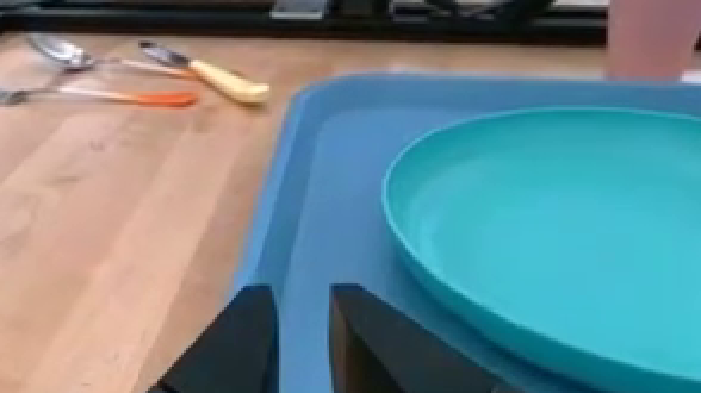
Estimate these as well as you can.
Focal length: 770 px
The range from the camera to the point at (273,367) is 8.4 centimeters.
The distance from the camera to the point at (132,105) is 59.6 centimeters.
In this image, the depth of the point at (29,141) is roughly 53.1 centimeters.
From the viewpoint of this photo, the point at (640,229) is 44.5 centimeters away.
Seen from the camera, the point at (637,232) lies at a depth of 44.2 centimeters.
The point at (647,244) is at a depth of 43.3 centimeters.
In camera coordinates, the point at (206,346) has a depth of 8.3 centimeters.
